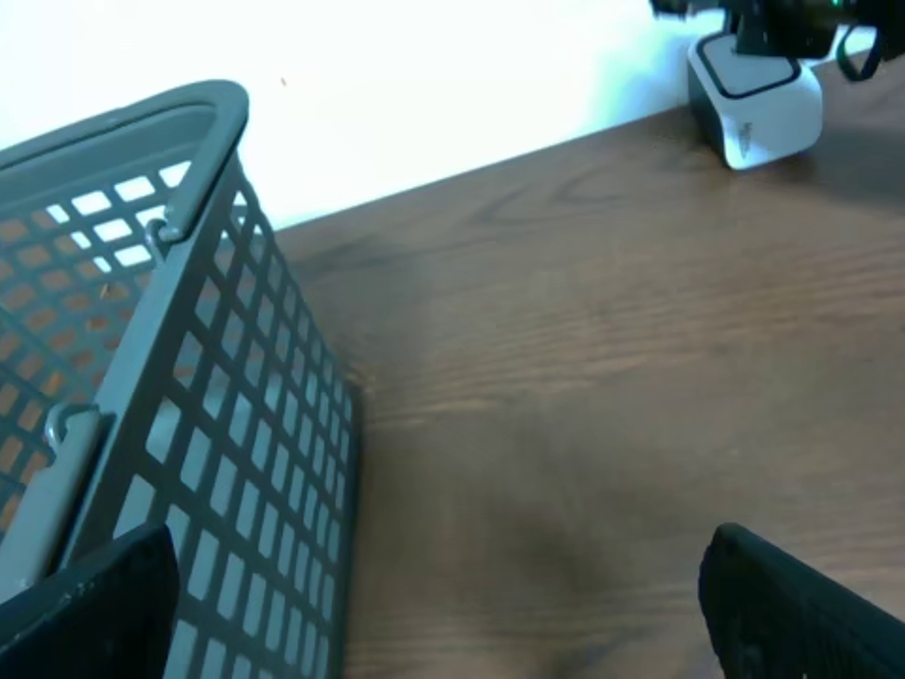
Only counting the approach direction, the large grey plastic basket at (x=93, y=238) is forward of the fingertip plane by 34 centimetres.
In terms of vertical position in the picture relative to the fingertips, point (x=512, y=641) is further down.
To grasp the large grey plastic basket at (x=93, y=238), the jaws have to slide left.
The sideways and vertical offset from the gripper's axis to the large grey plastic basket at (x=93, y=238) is 24 centimetres to the left and 5 centimetres down.
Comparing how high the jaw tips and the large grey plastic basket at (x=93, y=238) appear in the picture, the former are lower.
